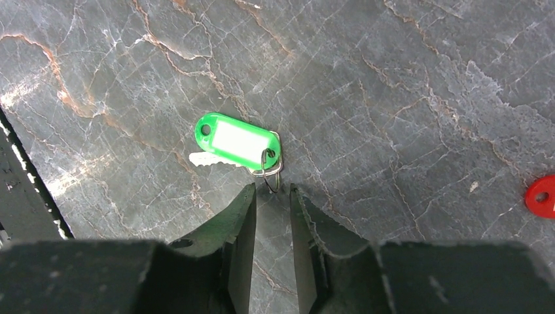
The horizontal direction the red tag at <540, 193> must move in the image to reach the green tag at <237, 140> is left.
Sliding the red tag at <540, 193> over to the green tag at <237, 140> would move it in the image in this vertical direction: up.
